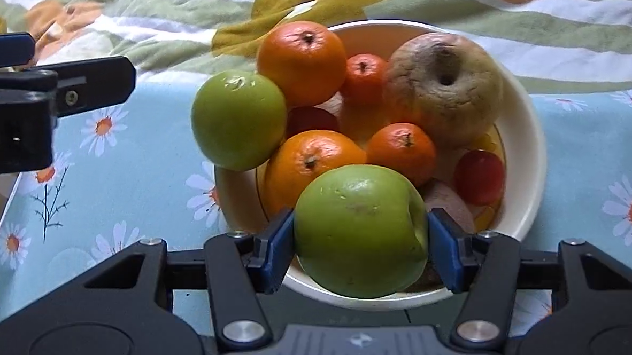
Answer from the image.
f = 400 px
If a list named the wrinkled brown apple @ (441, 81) as the bulky one and the small red fruit @ (480, 172) as the compact one, would the list contain an error? no
Cropping in from just one edge, from which edge, bottom or top, would the small red fruit @ (480, 172) survive longer than the wrinkled brown apple? top
Would a gripper moving from the wrinkled brown apple to the orange @ (299, 54) need to go leftward in the frame? yes
To move the bowl @ (519, 129) off the picture by the shortest route, should it be slid right or left? right
If the wrinkled brown apple and the small red fruit @ (480, 172) were each laid flat in a case, which would need the longer case, the small red fruit @ (480, 172) or the wrinkled brown apple? the wrinkled brown apple
Calling sorted(objects, key=lambda o: o.y) on pixel coordinates with y pointing down, which is first, the wrinkled brown apple or the small red fruit @ (480, 172)? the wrinkled brown apple
